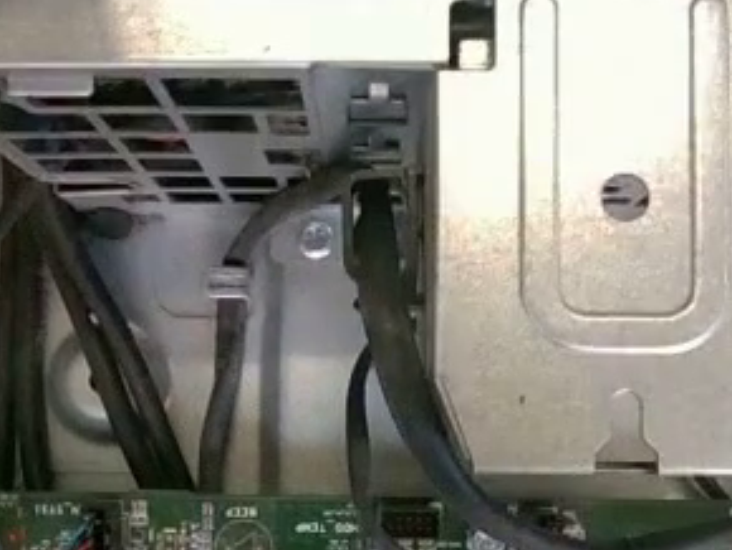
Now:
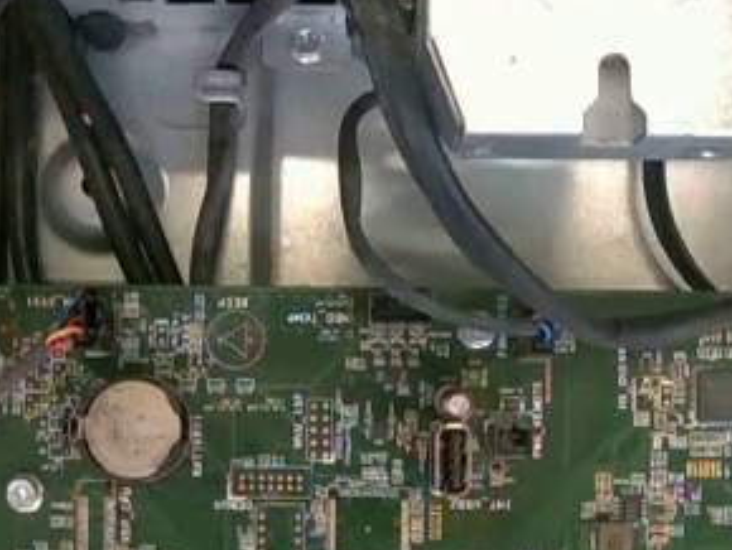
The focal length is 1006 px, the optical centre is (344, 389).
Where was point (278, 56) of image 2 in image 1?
[286, 252]
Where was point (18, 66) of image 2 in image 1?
[26, 261]
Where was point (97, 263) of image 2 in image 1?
[104, 454]
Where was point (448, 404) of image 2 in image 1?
out of view
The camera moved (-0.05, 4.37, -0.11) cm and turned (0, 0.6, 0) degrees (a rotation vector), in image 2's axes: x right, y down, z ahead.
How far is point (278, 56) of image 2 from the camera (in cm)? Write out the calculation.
Same point in image 1: (286, 252)
Lens distortion: small
Corrected for the turn = (286, 252) rotated by (0, -0.6, 0) degrees = (275, 252)
Parallax in y = 252 − 56 = 196 px
Pixels from centre = 252 − 389 = -137 px
Depth = (focal length × move down − pixels from centre × move ahead) / parallax = (1006 × 4.37 − (-137) × (-0.11)) / 196 = (4396.22 − 15.07) / 196 = 4381.15 / 196 = 22.4 cm
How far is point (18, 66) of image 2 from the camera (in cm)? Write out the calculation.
Same point in image 1: (26, 261)
Lens distortion: small
Corrected for the turn = (26, 261) rotated by (0, -0.6, 0) degrees = (14, 261)
Parallax in y = 261 − 66 = 195 px
Pixels from centre = 261 − 389 = -128 px
Depth = (focal length × move down − pixels from centre × move ahead) / parallax = (1006 × 4.37 − (-128) × (-0.11)) / 195 = (4396.22 − 14.08) / 195 = 4382.14 / 195 = 22.5 cm
